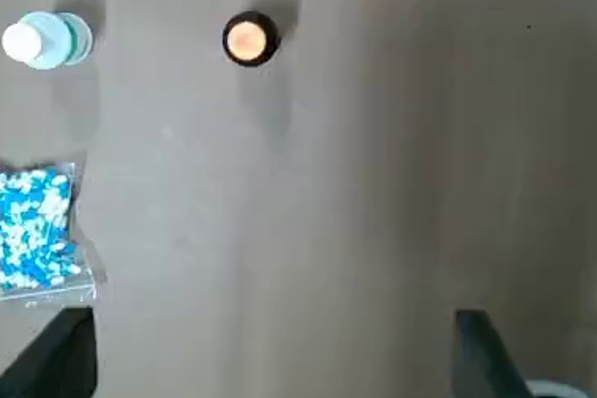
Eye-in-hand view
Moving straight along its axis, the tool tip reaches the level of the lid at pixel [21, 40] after 12 inches.
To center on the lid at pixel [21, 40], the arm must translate left.
